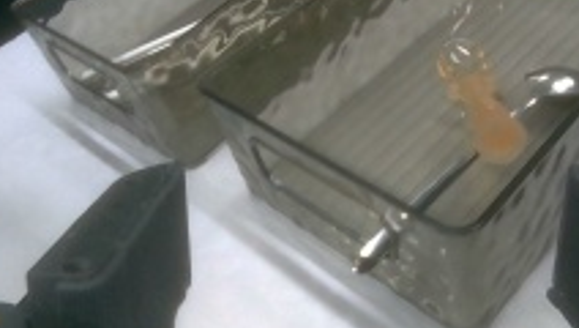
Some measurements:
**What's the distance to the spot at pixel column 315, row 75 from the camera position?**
33.1 cm or so.

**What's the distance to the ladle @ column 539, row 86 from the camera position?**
31.6 cm or so.

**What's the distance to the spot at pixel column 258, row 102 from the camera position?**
31.0 cm or so.

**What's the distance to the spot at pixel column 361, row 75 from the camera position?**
35.9 cm or so.

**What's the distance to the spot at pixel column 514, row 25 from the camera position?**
36.9 cm or so.

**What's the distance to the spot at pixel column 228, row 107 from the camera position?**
26.1 cm or so.

